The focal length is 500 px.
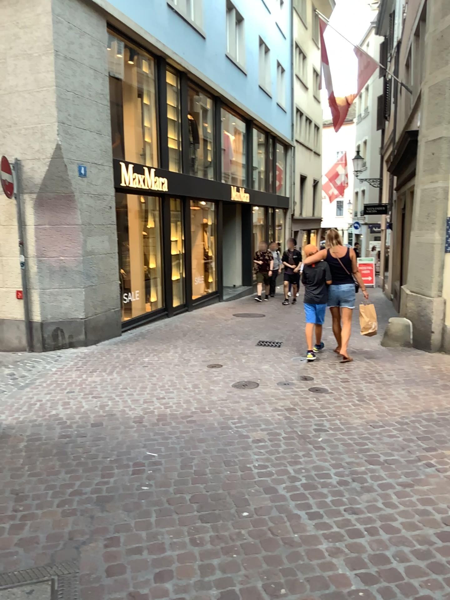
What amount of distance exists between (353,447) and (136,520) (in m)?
1.63

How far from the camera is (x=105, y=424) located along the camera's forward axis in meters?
3.94

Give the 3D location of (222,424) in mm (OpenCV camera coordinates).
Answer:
(-11, 1036, 3941)

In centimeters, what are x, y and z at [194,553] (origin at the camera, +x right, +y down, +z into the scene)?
(-13, 118, 226)

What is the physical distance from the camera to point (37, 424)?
13.0 ft

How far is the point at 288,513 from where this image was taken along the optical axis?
8.48 ft

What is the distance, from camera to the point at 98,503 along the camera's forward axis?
2697mm

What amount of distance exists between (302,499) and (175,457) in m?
0.95

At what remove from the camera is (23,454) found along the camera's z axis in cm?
338

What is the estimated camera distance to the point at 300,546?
2.30 metres

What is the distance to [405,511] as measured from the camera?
2602 millimetres

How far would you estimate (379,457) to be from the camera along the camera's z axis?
10.8 ft

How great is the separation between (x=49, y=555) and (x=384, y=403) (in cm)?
310

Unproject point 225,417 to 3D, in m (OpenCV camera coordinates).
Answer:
(0.01, 1.02, 4.11)

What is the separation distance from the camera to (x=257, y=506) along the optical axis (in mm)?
2656
